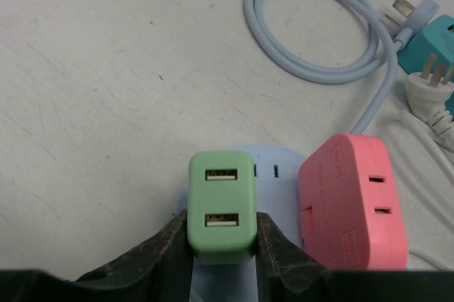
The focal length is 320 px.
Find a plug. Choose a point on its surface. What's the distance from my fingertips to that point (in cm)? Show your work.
Where the fingertips would meet: pixel (225, 219), depth ≈ 14.9 cm
Plug: pixel (222, 227), depth ≈ 11.6 cm
Ahead = object depth − fingertip depth = 11.6 − 14.9 = -3.3 cm
Right of the fingertips ≈ 0.0 cm
Down from the fingertips ≈ -0.1 cm
Total distance = √(ahead² + right² + down²) = √((-3.3)² + 0.0² + (-0.1)²) = 3.3 cm
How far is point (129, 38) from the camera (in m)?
0.222
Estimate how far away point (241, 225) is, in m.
0.115
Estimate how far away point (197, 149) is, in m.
0.208
